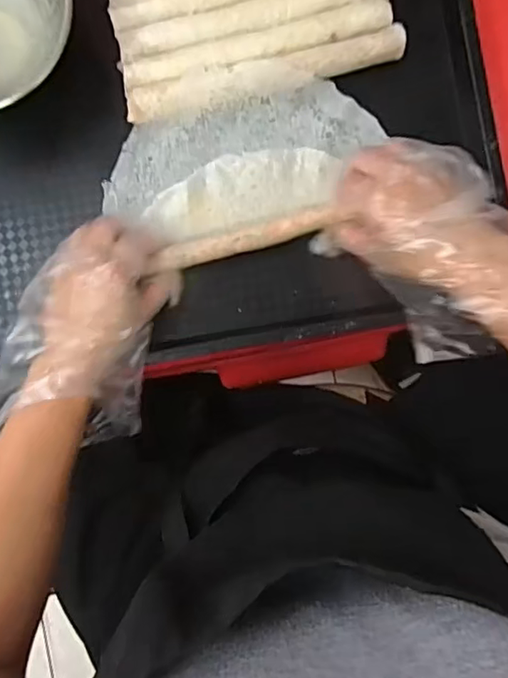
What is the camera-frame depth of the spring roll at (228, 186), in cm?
44.4
